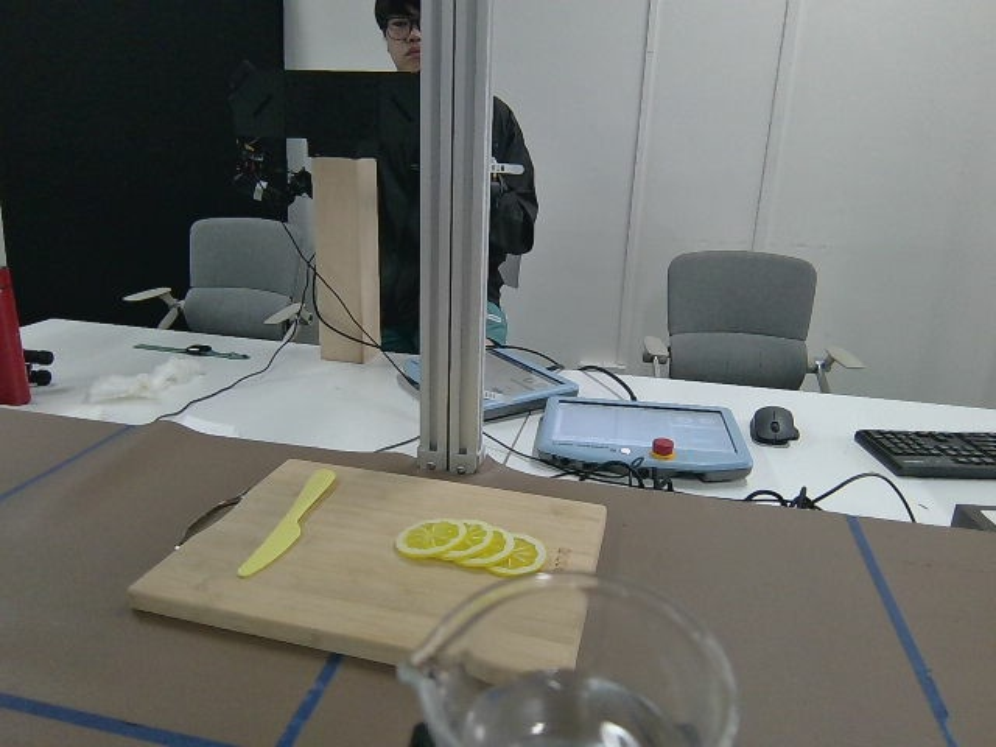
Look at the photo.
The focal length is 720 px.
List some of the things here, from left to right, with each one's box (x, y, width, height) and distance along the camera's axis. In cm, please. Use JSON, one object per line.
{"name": "red bottle", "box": [0, 266, 31, 139], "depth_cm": 115.8}
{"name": "white crumpled tissue", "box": [89, 356, 115, 46], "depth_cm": 131.8}
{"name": "gray office chair", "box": [124, 218, 187, 121], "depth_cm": 256.9}
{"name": "wooden cutting board", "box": [129, 461, 476, 204], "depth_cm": 54.1}
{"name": "yellow knife", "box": [237, 468, 99, 109], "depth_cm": 60.4}
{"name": "wooden block", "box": [313, 157, 67, 206], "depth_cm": 135.4}
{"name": "lemon slice", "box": [395, 518, 72, 41], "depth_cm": 59.8}
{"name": "lemon slice", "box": [437, 520, 58, 40], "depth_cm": 59.8}
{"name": "lemon slice", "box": [456, 526, 59, 42], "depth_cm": 59.0}
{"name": "lemon slice", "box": [487, 534, 59, 42], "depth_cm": 58.6}
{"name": "gray office chair", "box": [643, 251, 221, 141], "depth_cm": 220.0}
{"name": "black computer mouse", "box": [750, 406, 50, 39], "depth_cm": 113.2}
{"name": "black keyboard", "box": [854, 430, 142, 49], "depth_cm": 106.0}

